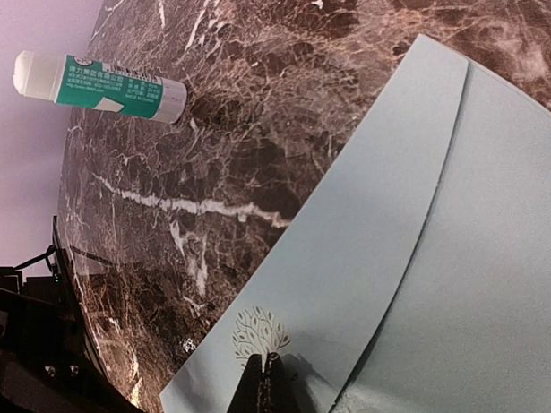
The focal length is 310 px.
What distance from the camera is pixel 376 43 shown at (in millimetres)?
79

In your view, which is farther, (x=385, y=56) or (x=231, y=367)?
(x=231, y=367)

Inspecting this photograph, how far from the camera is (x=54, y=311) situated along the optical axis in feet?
0.42

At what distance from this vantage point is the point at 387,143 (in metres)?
0.08

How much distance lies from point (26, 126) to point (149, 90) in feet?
1.60

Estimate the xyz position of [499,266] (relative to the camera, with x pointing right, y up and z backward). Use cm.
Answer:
(5.0, -1.3, -5.5)

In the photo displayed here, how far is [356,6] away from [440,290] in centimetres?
8.7

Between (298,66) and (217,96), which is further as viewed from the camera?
(217,96)

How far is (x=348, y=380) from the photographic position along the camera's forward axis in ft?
0.26

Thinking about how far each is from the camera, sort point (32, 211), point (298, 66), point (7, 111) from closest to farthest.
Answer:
point (298, 66), point (7, 111), point (32, 211)

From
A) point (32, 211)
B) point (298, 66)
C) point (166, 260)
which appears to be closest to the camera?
point (298, 66)

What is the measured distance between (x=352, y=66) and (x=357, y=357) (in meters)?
0.09

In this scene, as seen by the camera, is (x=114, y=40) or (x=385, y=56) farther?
(x=114, y=40)

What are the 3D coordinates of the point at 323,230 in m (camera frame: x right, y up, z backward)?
(0.014, -0.007, -0.089)

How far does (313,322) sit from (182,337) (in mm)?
87

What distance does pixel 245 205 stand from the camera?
0.374 feet

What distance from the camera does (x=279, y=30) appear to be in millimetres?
106

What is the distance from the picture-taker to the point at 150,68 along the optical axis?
189mm

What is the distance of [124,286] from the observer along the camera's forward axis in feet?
0.66

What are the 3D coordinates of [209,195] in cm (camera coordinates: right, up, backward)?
(-2.9, 0.5, -13.0)

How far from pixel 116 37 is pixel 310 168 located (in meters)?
0.32

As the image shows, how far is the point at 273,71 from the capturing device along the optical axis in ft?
0.35

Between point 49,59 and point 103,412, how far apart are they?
0.15 m
